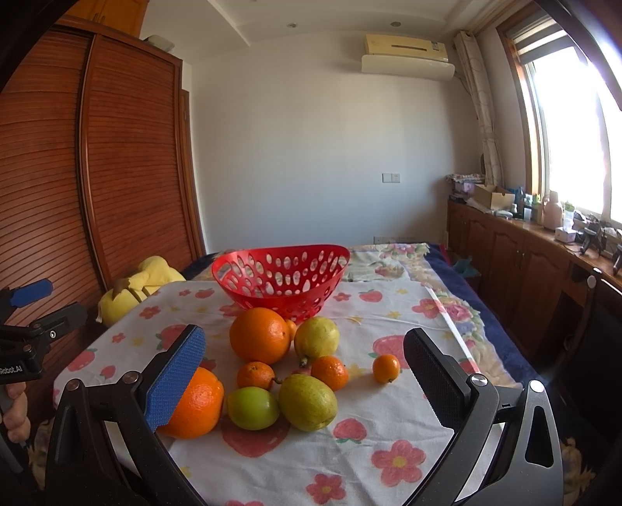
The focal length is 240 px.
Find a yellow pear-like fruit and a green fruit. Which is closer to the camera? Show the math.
Yellow pear-like fruit: at (316, 339), depth ≈ 29.0 cm
Green fruit: at (307, 403), depth ≈ 19.5 cm
Comparison: 19.5 < 29.0
Closer to the camera: green fruit
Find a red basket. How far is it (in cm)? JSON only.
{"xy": [288, 280], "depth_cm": 52.4}
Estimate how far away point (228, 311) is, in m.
0.456
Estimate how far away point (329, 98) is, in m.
1.803
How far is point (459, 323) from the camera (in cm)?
70.4
